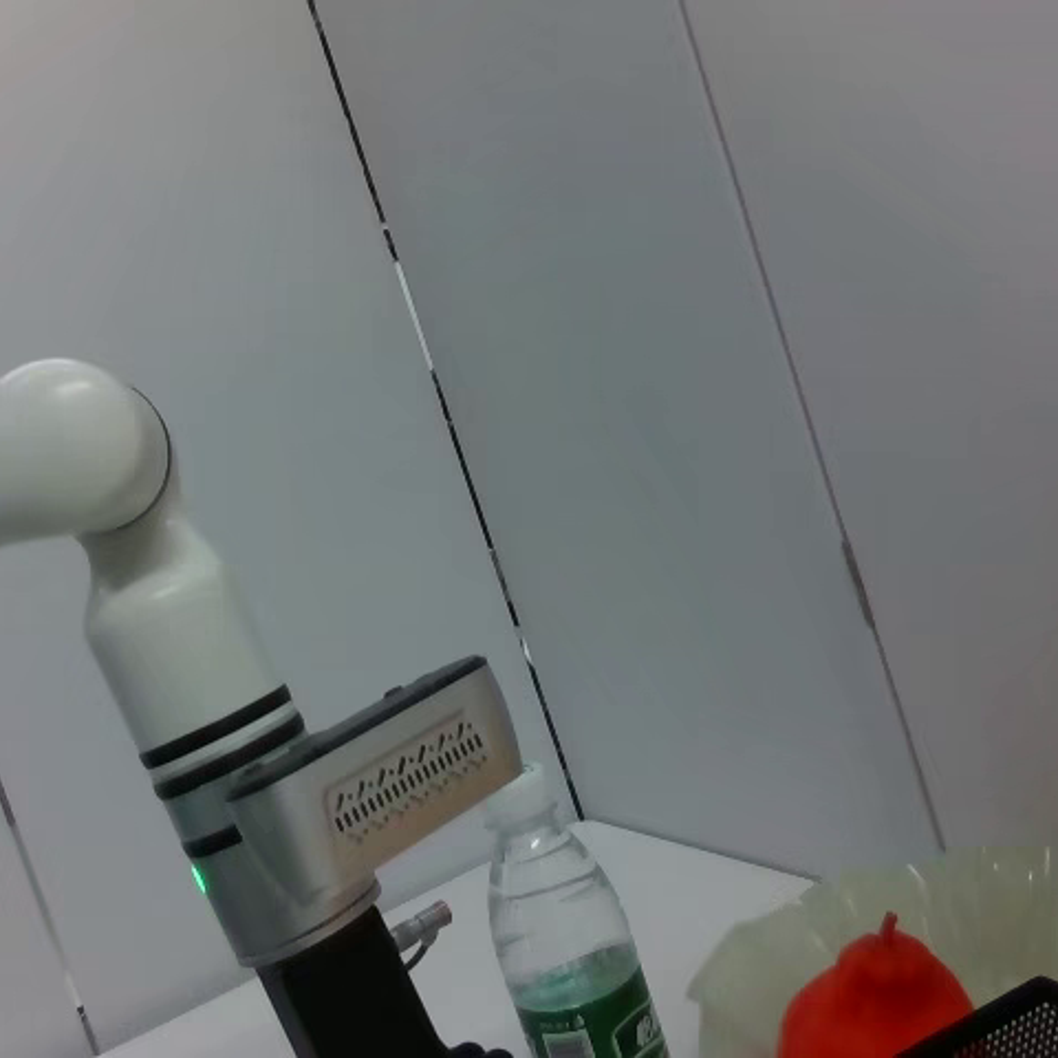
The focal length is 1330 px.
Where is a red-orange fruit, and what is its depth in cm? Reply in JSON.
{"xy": [871, 992], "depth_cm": 54.8}
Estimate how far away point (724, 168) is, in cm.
68.7
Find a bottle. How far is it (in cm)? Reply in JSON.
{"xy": [560, 946], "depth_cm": 58.1}
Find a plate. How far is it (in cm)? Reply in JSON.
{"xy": [970, 902], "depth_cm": 64.8}
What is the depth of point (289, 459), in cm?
100.4
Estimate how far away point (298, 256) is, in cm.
101.8
